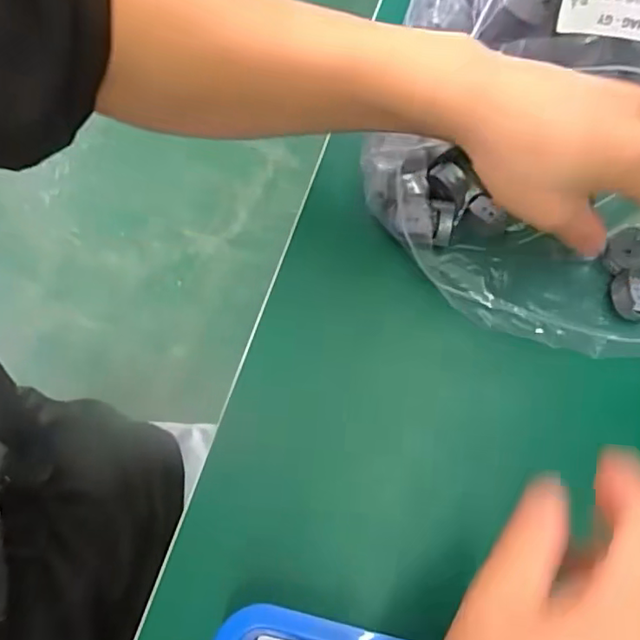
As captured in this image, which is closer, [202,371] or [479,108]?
[479,108]

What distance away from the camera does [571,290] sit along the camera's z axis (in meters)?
0.338

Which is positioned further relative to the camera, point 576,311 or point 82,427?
point 82,427

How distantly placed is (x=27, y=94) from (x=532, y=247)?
28.4 centimetres

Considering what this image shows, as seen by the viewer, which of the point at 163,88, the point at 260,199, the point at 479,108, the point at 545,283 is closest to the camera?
the point at 479,108

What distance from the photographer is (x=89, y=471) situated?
0.382 m

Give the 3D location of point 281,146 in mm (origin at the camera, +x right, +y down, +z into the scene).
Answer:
(-78, -359, 1274)

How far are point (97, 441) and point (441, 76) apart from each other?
1.050 feet

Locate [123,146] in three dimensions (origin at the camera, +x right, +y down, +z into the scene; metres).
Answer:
(-0.414, -0.355, 1.284)

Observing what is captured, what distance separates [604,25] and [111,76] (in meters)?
0.269

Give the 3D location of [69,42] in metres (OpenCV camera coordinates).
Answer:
(-0.115, -0.125, 0.287)

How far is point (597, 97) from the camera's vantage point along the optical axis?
10.66 inches

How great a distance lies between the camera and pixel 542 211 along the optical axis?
0.930 ft

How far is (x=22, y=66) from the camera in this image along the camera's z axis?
28.4cm

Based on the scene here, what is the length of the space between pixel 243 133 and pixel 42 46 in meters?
0.101

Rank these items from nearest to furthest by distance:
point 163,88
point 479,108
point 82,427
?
1. point 479,108
2. point 163,88
3. point 82,427

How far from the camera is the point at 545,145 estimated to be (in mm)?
270

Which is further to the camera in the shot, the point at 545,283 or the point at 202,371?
the point at 202,371

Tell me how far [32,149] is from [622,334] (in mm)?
348

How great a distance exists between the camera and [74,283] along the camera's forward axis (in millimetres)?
1163

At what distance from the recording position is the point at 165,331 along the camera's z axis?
1146mm

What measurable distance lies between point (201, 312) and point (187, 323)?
0.037 m

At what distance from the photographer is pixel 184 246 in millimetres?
1232
